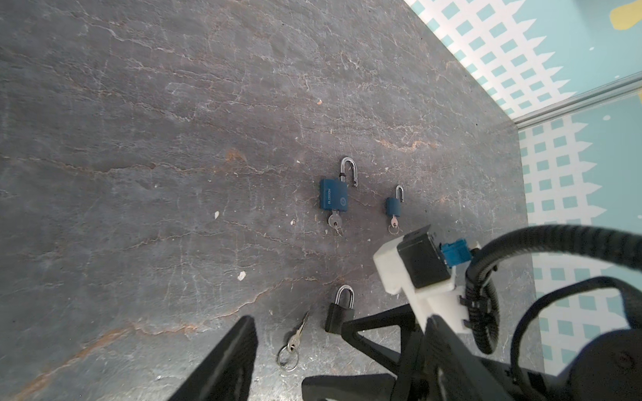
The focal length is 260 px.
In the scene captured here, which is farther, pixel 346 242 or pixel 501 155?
pixel 501 155

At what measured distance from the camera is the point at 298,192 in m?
0.308

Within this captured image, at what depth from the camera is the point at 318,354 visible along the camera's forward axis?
291 millimetres

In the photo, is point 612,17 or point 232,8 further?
point 612,17

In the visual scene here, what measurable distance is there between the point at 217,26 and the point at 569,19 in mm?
735

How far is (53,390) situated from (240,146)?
0.210 metres

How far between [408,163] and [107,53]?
397 millimetres

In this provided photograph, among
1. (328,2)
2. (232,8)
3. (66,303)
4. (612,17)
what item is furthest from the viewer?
(612,17)

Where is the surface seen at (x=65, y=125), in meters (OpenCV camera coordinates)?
(-0.192, -0.053, 0.207)

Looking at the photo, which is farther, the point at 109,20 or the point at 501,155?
the point at 501,155

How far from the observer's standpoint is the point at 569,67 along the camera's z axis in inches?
24.36

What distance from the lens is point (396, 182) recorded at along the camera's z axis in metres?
0.409

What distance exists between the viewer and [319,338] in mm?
295

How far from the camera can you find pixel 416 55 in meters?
0.505

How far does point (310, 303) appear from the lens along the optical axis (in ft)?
0.969

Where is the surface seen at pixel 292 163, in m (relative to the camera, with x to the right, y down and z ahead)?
(-0.033, -0.042, 0.309)

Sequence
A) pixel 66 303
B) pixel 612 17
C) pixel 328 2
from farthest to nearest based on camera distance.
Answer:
pixel 612 17 > pixel 328 2 > pixel 66 303

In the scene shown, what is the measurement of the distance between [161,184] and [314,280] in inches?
6.99

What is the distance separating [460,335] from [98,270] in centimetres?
36.3

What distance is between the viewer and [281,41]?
1.072 ft

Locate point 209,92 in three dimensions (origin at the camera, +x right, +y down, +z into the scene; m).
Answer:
(-0.113, -0.104, 0.268)

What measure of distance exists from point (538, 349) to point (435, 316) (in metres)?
0.762

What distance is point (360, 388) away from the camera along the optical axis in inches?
6.88
